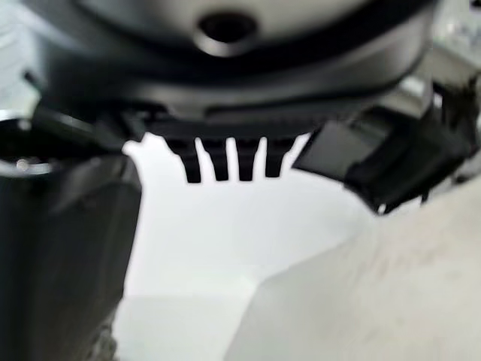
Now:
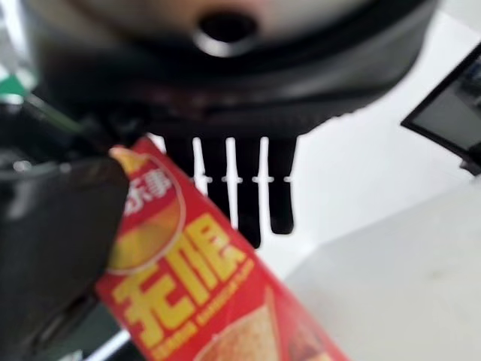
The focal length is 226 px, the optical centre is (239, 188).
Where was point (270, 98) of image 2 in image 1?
on the gripper
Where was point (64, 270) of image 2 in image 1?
on the gripper
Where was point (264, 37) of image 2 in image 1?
on the gripper
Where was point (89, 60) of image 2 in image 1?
on the gripper
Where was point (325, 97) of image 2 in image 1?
on the gripper
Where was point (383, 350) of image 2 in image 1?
out of view
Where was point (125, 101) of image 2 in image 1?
on the gripper
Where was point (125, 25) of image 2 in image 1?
on the gripper
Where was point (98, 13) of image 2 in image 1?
on the gripper
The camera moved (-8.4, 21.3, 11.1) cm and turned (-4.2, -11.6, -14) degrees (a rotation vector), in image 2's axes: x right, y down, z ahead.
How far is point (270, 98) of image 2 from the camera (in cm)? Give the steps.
In image 1: it moves with the camera, so can't triangulate
Depth by eye ≈ 5.8 cm
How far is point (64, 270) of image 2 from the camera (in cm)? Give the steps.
In image 1: it moves with the camera, so can't triangulate
Depth by eye ≈ 6.5 cm
